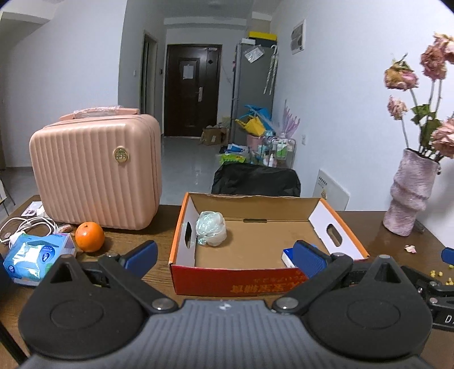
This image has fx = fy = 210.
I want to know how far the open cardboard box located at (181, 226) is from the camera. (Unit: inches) 13.9 in.
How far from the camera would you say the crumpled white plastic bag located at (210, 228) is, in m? 0.392 m.
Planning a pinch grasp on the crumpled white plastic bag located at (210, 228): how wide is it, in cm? 5.9 cm.
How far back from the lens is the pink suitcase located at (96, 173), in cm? 34.9 cm.
